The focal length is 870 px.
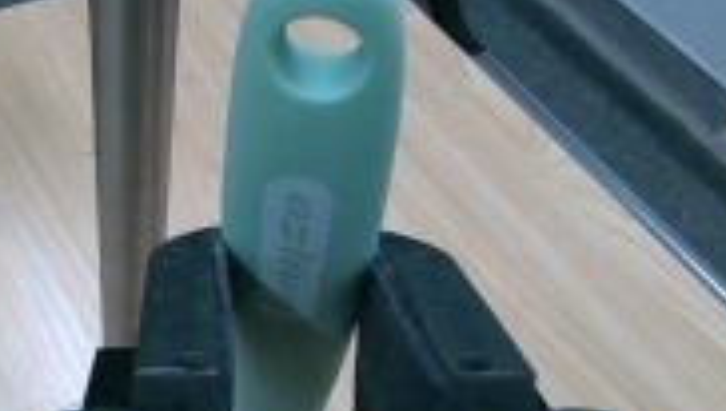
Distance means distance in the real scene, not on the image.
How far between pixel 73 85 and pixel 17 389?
24.3cm

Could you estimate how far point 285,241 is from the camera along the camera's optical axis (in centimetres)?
9.7

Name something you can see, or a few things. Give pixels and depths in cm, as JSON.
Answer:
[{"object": "teal utensil", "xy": [293, 193], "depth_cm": 9.3}]

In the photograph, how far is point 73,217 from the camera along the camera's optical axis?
52.2cm

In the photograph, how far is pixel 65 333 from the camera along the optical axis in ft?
1.531

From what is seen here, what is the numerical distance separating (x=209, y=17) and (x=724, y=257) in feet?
3.521

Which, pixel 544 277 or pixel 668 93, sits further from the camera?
pixel 668 93

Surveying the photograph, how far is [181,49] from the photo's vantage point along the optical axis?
640 mm

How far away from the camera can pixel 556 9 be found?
179.3cm

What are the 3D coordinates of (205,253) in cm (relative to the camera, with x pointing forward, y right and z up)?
(10.0, -1.9, -0.6)

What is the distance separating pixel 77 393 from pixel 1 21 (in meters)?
0.324

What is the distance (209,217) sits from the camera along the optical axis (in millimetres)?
542

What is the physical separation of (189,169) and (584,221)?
10.27 inches

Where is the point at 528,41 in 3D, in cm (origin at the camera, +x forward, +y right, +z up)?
(175.9, 30.8, 31.2)

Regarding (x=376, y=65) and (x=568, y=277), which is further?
(x=568, y=277)

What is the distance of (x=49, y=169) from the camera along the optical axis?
54.3 centimetres

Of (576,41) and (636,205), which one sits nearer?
(636,205)

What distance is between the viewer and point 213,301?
86 mm
